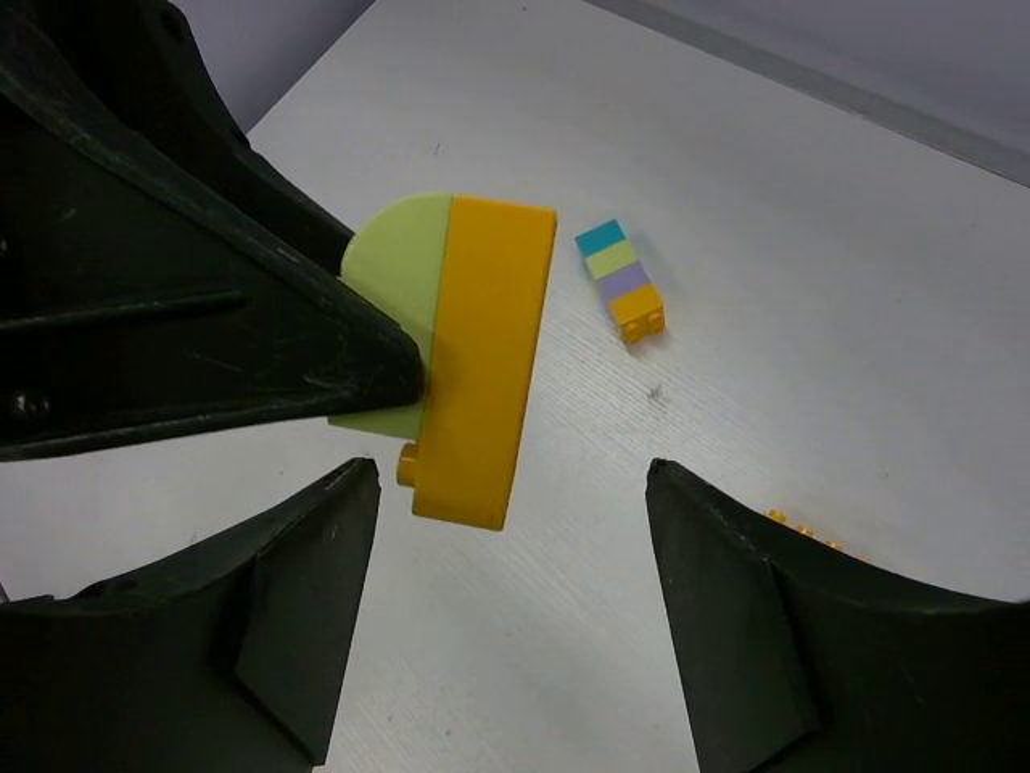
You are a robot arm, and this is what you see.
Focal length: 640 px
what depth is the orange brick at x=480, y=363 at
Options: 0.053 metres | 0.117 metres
0.117 metres
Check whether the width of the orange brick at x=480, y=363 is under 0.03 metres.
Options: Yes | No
Yes
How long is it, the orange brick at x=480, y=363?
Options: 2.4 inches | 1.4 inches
2.4 inches
